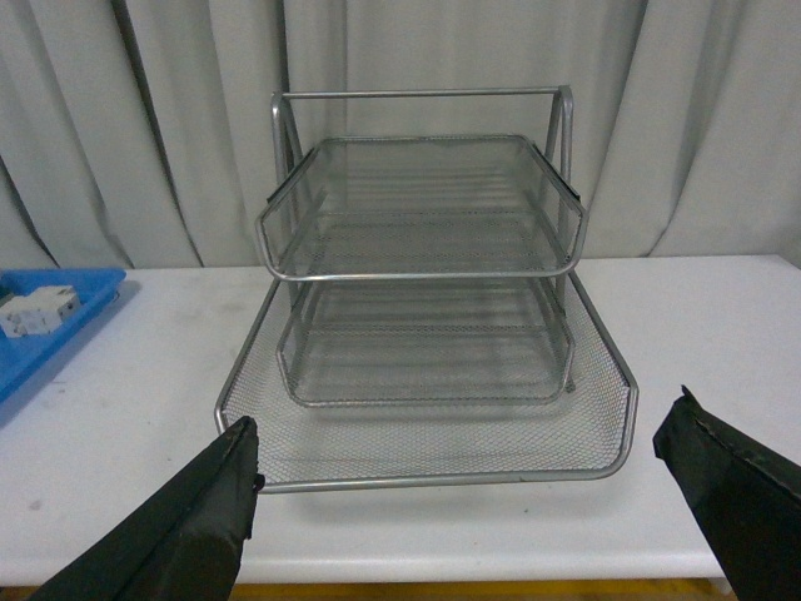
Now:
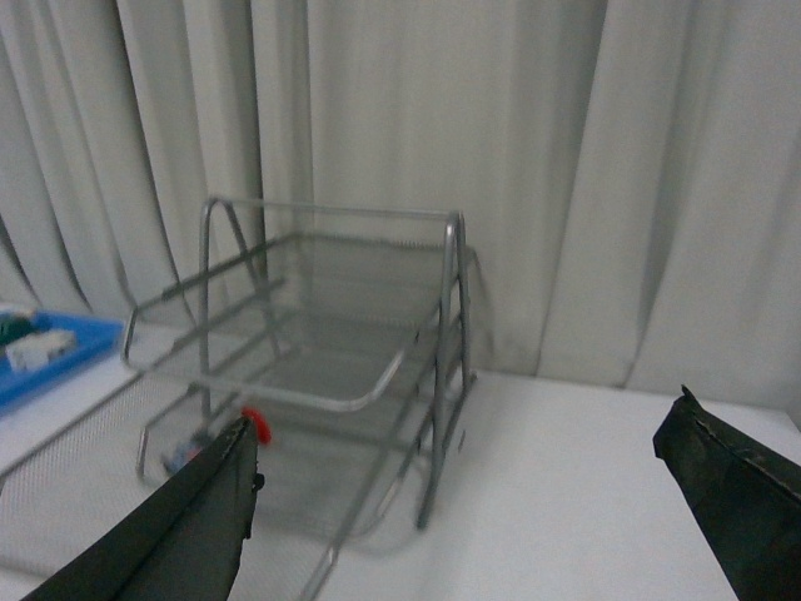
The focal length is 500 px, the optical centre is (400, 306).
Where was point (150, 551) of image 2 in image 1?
on the gripper
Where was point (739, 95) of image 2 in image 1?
out of view
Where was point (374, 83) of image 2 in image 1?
out of view
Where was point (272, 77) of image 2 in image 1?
out of view
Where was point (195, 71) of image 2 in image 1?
out of view
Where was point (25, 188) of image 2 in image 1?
out of view
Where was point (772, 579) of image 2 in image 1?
on the gripper
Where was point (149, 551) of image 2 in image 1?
on the gripper
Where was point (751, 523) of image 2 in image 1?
on the gripper
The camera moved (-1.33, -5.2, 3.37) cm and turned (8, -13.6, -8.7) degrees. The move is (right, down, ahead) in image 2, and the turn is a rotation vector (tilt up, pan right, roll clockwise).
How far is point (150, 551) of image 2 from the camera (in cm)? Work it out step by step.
In image 1: it moves with the camera, so can't triangulate
Depth ~ 6.6 cm
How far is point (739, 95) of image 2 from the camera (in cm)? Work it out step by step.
In image 1: out of view, so can't triangulate
Depth ~ 49.4 cm
